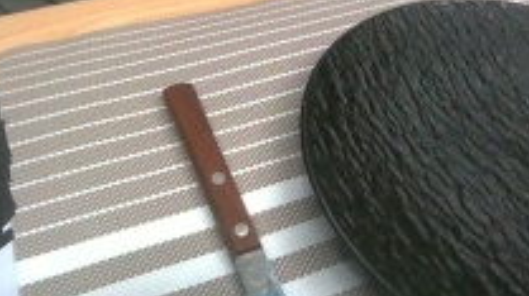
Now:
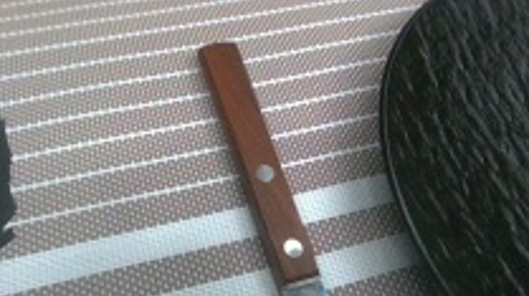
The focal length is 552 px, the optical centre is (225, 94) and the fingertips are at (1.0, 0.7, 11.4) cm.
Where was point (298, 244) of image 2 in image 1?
[244, 226]
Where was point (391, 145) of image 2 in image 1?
[309, 148]
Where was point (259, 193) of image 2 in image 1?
[214, 193]
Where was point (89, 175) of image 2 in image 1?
[84, 193]
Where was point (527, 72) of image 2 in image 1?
[418, 87]
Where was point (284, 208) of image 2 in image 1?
[234, 202]
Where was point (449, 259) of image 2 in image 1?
[352, 225]
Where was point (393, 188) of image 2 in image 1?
[311, 179]
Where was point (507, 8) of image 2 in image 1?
[400, 40]
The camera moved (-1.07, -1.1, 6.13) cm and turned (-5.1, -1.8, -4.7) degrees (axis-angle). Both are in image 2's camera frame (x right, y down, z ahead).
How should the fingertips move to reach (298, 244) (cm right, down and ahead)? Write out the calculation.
In image 1: (244, 226)
Lens distortion: small
Without the rotation = (244, 226) rotated by (5.1, 1.8, 4.7) degrees = (252, 177)
Shift in y = 177 - 244 = -67 px
Pixels from centre = 177 - 94 = 83 px
Depth = (focal length * move down - pixels from centre * move ahead) / shift = (552 * (-1.1) - 83 * 6.13) / (-67) = (-607.2 - 508.79) / (-67) = -1115.99 / (-67) = 16.7 cm
Right of the camera = (x - centre x) * depth / focal length = (298 - 225) * 16.7 / 552 = 2.2 cm
Down from the camera = (y - centre y) * depth / focal length = (244 - 94) * 16.7 / 552 = 4.5 cm
Offset = (right, down, depth) - fingertips = (2.2, 4.5, 16.7) - (1.0, 0.7, 11.4) = (1.2, 3.8, 5.3) cm
Would closing now pinch that exact spot? no
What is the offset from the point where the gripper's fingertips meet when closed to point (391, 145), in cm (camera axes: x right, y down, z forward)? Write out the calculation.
In image 1: (309, 148)
Lens distortion: small
Without the rotation = (309, 148) rotated by (5.1, 1.8, 4.7) degrees = (324, 106)
Shift in x = 324 - 391 = -67 px
Pixels from centre = 324 - 225 = 99 px
Depth = (focal length * move right - pixels from centre * move ahead) / shift = (552 * (-1.07) - 99 * 6.13) / (-67) = (-590.64 - 606.87) / (-67) = -1197.51 / (-67) = 17.9 cm
Right of the camera = (x - centre x) * depth / focal length = (391 - 225) * 17.9 / 552 = 5.4 cm
Down from the camera = (y - centre y) * depth / focal length = (145 - 94) * 17.9 / 552 = 1.7 cm
Offset = (right, down, depth) - fingertips = (5.4, 1.7, 17.9) - (1.0, 0.7, 11.4) = (4.4, 1.0, 6.5) cm
Would closing now pinch that exact spot? no
